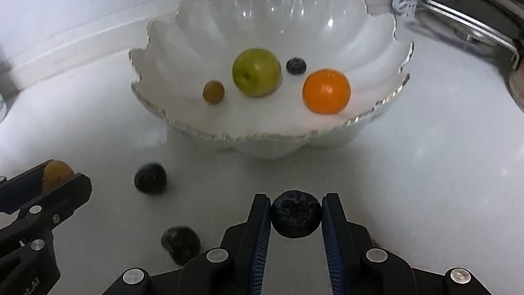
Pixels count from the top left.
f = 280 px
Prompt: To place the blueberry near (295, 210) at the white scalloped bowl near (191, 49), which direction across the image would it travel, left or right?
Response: Left.

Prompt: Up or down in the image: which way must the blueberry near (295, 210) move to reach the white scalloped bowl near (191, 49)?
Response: Up.

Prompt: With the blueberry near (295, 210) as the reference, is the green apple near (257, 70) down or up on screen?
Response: Up.

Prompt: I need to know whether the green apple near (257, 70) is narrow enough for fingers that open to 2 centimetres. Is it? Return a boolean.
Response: False

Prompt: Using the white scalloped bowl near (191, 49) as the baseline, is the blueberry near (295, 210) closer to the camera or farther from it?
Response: Closer.

